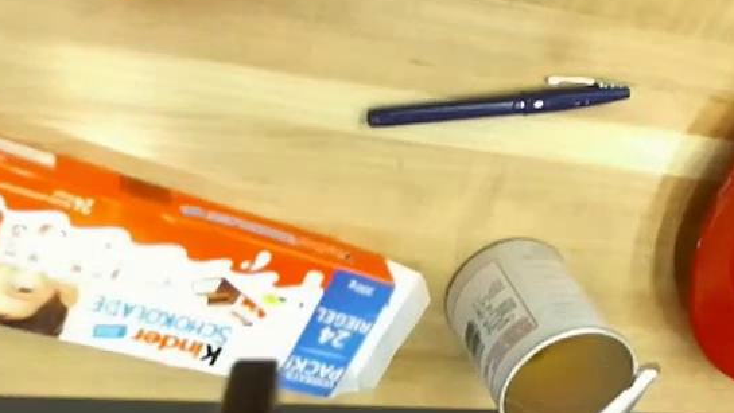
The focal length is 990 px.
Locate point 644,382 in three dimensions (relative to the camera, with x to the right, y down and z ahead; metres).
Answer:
(0.148, 0.094, 0.519)

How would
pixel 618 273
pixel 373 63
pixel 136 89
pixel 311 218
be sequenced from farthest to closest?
1. pixel 618 273
2. pixel 311 218
3. pixel 373 63
4. pixel 136 89

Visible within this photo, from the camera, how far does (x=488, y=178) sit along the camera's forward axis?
0.54 metres

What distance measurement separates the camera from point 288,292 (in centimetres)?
50.0

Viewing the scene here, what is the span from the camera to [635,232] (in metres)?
0.59

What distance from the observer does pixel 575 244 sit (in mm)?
581

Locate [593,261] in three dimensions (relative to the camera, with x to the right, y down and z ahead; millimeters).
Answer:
(136, 34, 592)

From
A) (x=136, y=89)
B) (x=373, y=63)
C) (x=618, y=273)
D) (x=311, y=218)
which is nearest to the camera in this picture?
(x=136, y=89)

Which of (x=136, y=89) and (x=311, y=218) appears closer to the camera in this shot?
(x=136, y=89)

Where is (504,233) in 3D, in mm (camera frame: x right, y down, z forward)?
(78, 16, 562)

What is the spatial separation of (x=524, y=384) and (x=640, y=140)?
151 mm

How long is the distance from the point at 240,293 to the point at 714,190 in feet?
0.96

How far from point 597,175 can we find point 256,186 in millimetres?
196

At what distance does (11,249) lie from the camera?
0.45 meters

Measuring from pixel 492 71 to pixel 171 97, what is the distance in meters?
0.16

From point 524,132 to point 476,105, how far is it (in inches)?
1.60

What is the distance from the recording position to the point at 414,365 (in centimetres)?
58.8

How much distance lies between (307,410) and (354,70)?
4.542ft

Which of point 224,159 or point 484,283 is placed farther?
point 484,283

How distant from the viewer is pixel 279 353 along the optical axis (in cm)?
51.8

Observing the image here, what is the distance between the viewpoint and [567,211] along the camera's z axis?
56.7 cm

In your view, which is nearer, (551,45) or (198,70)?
(198,70)

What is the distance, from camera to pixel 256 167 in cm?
49.1
